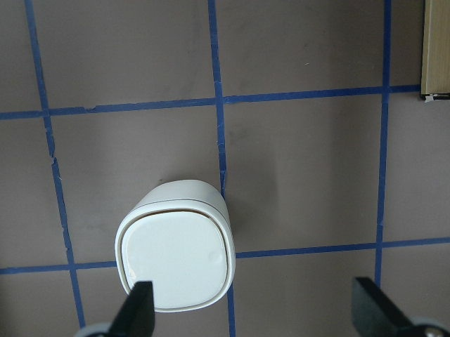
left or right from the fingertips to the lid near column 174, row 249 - Left
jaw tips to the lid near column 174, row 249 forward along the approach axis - 7.3 in
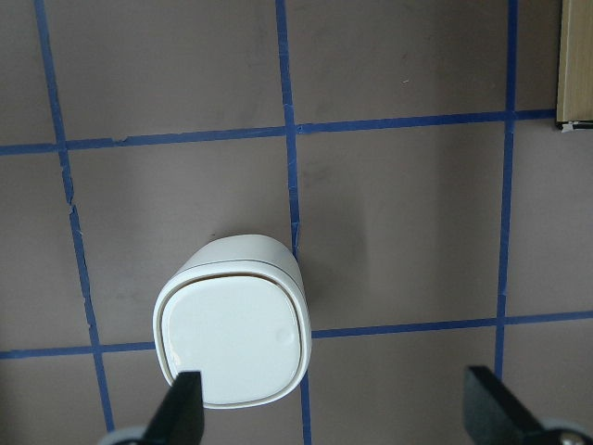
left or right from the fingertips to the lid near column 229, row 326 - Left
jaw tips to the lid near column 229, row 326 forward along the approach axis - 7.3 in
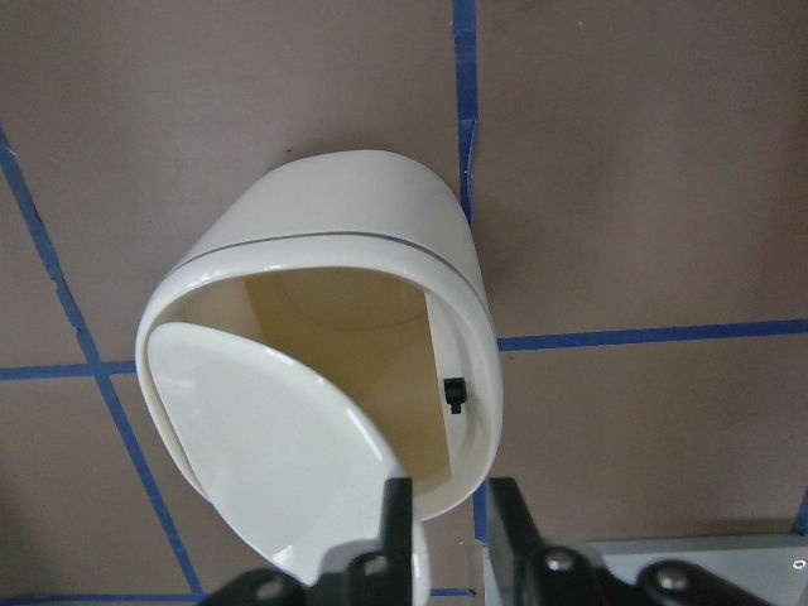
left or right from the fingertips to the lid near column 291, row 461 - Left
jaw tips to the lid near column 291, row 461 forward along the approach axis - 2.2 in
